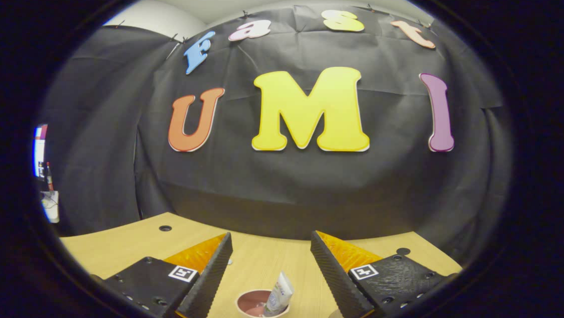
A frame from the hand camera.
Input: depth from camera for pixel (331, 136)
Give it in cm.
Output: 45.1cm
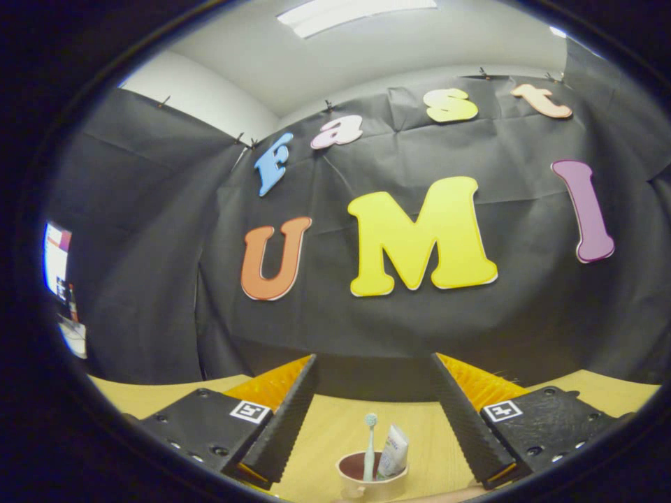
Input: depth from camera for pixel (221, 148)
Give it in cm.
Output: 107.9cm
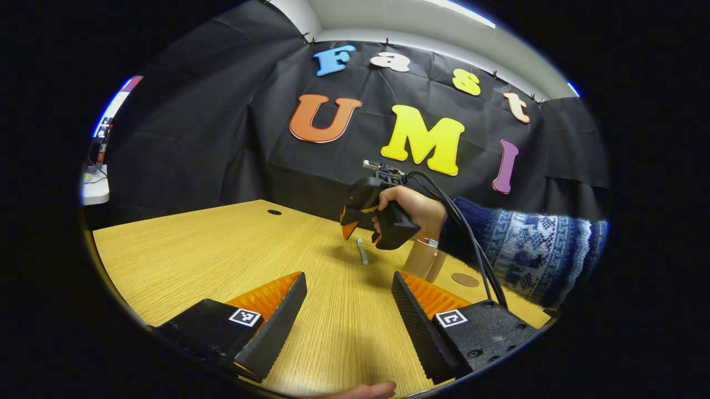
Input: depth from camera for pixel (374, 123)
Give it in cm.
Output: 68.5cm
